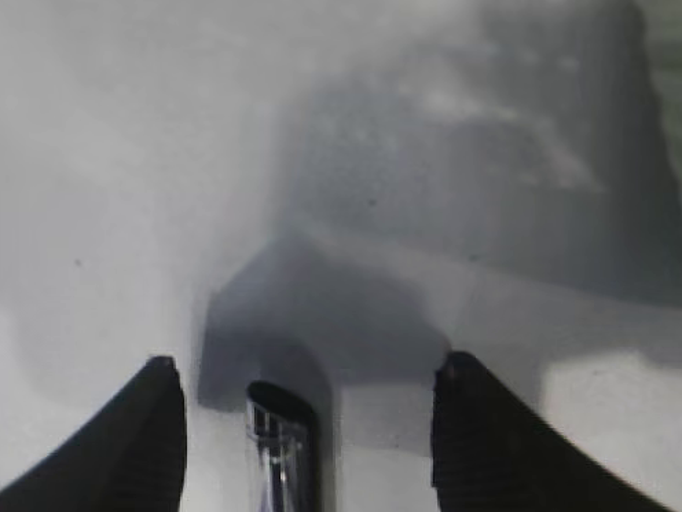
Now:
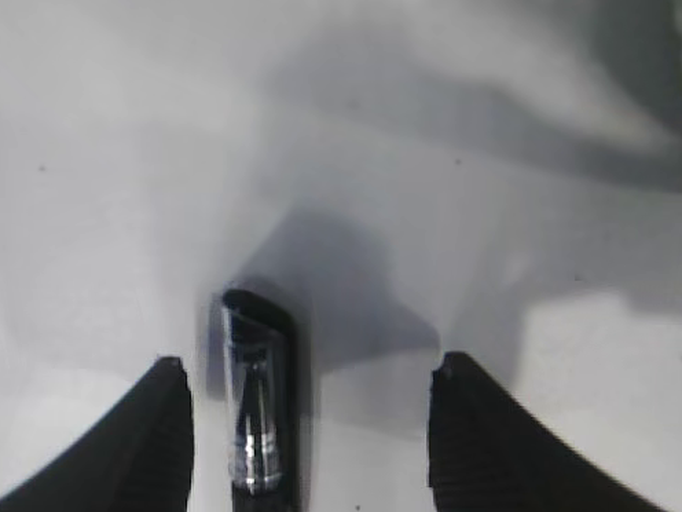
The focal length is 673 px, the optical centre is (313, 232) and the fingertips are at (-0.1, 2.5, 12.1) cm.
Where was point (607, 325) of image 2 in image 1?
[626, 385]
